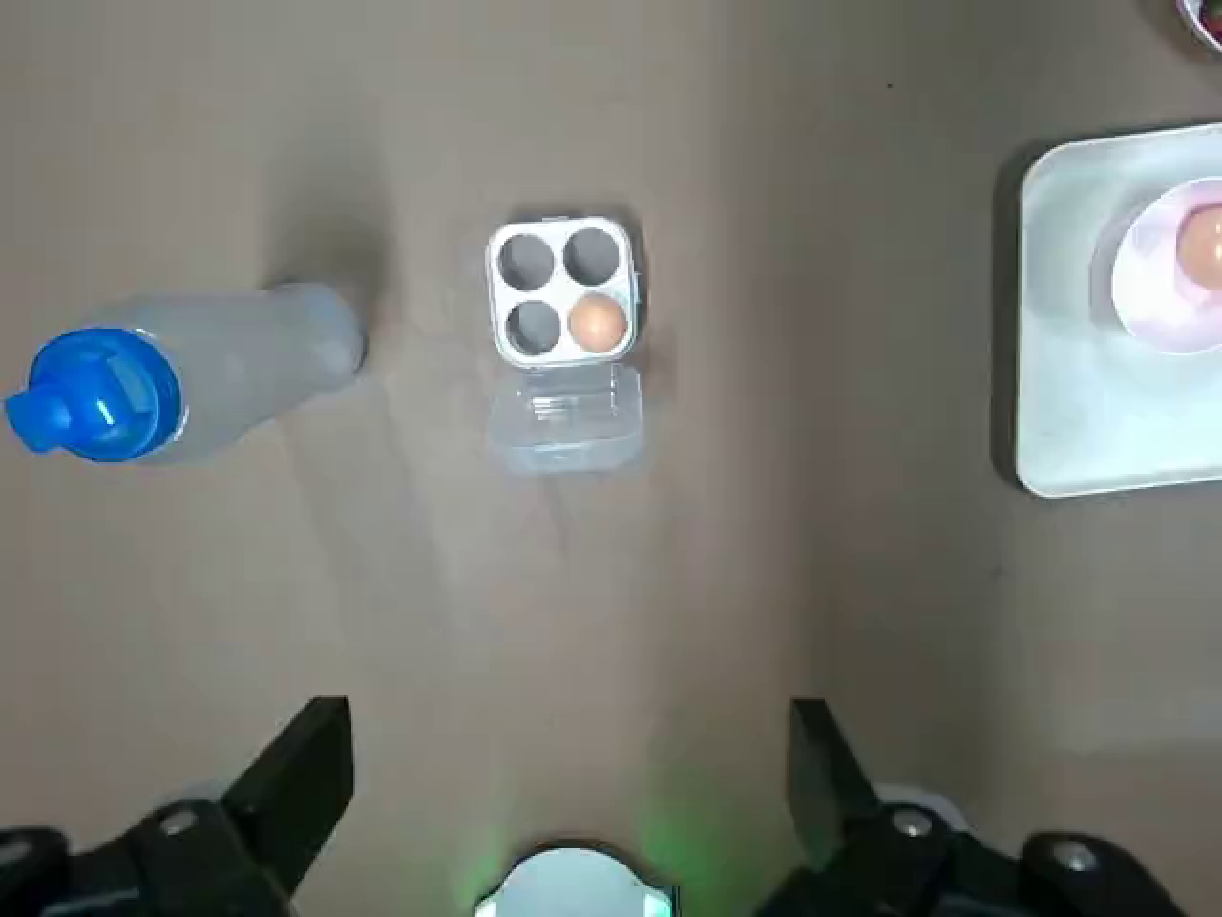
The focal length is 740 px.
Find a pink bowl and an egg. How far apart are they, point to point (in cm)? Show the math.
Pink bowl: at (1165, 310), depth ≈ 55.1 cm
Egg: at (596, 319), depth ≈ 52.3 cm
Gap in the image plane ≈ 42.7 cm
Depth gap = 55.1 - 52.3 = 2.8 cm
Straight-line distance = √(gap in the image plane² + depth gap²) = √(42.7² + 2.8²) = 42.8 cm
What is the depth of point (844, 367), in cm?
57.7
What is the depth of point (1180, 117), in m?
0.526
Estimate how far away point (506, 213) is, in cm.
54.9
